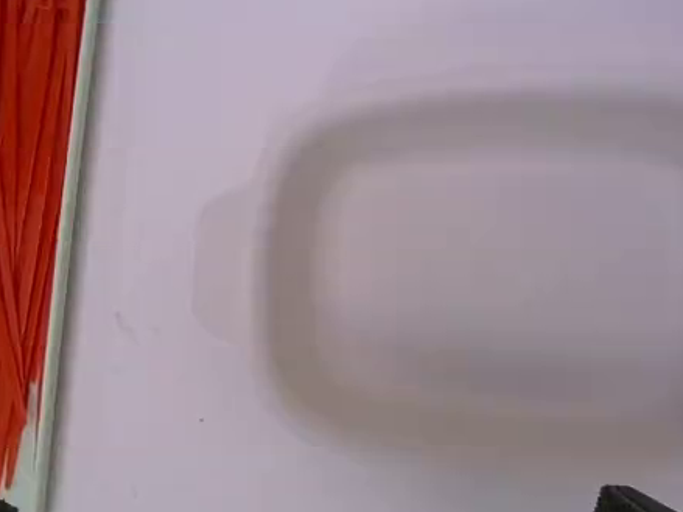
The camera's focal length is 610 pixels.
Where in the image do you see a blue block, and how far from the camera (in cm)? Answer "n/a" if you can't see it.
n/a
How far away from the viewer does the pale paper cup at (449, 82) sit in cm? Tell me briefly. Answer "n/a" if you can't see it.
n/a
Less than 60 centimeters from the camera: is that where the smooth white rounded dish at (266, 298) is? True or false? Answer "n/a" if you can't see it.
true
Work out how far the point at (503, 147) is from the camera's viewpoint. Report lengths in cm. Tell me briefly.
The point at (503, 147) sits about 26 centimeters away.
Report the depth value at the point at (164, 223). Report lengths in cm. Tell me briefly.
I'd estimate 30 centimeters.
